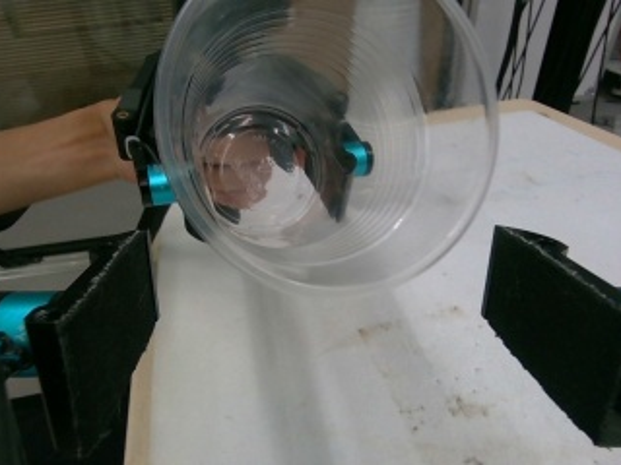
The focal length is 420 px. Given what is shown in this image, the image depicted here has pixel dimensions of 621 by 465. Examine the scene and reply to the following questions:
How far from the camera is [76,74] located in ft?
5.718

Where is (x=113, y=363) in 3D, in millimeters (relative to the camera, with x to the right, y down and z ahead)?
(-36, 24, 73)

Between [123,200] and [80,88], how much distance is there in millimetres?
570

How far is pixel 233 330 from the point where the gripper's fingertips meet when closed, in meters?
0.199

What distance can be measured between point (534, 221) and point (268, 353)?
264 millimetres

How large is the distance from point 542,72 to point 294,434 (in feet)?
4.718

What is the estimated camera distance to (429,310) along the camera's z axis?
30.3 centimetres

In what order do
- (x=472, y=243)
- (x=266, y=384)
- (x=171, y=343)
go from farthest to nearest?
(x=472, y=243), (x=171, y=343), (x=266, y=384)

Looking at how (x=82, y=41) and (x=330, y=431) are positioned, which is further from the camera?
(x=82, y=41)

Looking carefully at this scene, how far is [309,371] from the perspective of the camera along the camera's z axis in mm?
264

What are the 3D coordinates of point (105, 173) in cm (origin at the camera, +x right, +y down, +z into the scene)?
(-15.4, -4.5, 30.5)

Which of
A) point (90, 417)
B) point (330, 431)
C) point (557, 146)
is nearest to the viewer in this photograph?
point (90, 417)

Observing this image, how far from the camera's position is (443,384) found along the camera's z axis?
10.00 inches

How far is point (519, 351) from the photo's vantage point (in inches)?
3.64

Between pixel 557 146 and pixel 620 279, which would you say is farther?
pixel 557 146

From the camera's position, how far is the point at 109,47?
1724 millimetres

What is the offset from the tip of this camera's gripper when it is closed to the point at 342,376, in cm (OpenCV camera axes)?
(2.0, 8.2, 14.7)

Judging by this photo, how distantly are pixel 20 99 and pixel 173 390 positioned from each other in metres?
2.018

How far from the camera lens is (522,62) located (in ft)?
4.020

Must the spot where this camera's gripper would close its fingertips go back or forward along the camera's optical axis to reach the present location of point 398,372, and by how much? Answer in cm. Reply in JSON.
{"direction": "forward", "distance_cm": 14.9}

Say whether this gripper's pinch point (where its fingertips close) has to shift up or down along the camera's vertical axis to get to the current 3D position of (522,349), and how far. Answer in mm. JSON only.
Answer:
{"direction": "down", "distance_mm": 18}

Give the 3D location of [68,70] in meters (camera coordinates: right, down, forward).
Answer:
(-1.041, -0.700, 1.727)

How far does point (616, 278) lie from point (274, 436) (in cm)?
27.0

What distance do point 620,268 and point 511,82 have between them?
1.093m

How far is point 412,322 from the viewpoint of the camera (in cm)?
29.4

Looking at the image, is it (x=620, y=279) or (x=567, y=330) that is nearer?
(x=567, y=330)

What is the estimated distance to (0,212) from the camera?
330 mm
